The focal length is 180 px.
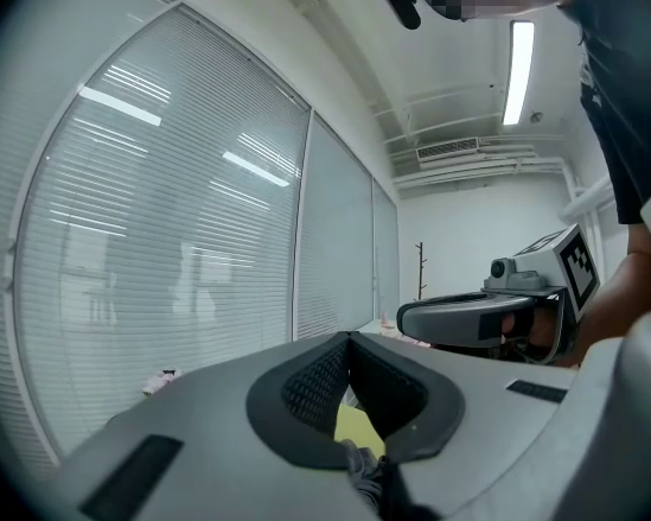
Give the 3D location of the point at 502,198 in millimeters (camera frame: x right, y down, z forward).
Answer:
(2716, -914, 1896)

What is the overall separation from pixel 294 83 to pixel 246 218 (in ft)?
3.27

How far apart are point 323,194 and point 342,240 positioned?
374 mm

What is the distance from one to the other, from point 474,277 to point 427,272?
71.3cm

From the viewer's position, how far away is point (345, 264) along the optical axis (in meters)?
1.37

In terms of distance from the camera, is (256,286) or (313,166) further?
(313,166)

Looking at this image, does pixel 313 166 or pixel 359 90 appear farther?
pixel 359 90

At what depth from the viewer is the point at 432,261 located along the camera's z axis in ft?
7.97

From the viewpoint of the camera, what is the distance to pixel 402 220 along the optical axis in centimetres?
276.1

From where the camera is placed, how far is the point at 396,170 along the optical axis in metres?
2.67

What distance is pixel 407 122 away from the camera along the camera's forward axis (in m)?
1.94

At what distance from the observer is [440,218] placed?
2.44 m

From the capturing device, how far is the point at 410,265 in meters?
2.59

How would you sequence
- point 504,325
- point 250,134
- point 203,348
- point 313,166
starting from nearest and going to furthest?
1. point 504,325
2. point 203,348
3. point 250,134
4. point 313,166

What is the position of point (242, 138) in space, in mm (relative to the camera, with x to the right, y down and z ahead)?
(-397, -550, 690)

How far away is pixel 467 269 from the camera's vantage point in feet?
7.02

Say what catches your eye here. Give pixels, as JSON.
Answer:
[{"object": "grey cloth", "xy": [368, 477]}]

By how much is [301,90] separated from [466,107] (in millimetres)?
2308
